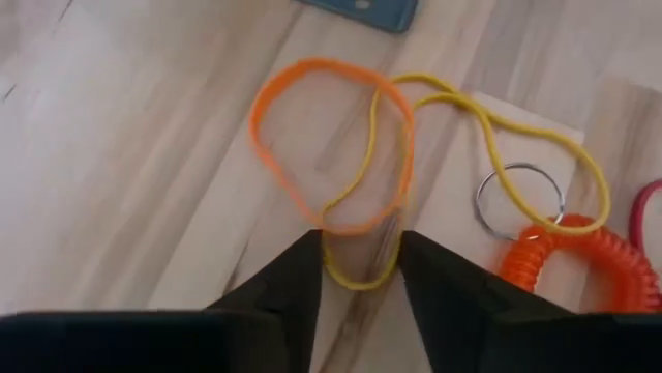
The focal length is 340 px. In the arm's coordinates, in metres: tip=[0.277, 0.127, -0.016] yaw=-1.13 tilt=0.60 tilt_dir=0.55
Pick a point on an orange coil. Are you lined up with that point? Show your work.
Orange coil: pixel (579, 260)
Spot straight below the gripper: (364, 248)
Gap right in the picture ≈ 0.061 m
Gap up in the picture ≈ -0.004 m
Picture right, in the arm's axes = (cos(yaw), sin(yaw)) = (cos(-1.13), sin(-1.13)) = (0.427, -0.904)
Picture up, in the arm's axes = (-sin(yaw), cos(yaw)) = (0.904, 0.427)
Move = gap right × picture right + gap up × picture up = 0.061 × (0.427, -0.904) + (-0.004) × (0.904, 0.427) = (0.022, -0.057) m
Goal = tip + move = (0.277, 0.127) + (0.022, -0.057) = (0.299, 0.070) m
Length of the move = √(0.022² + (-0.057)²) = 0.061 m
Lined up (within 0.02 m)? 0.061 ≥ 0.02, so no
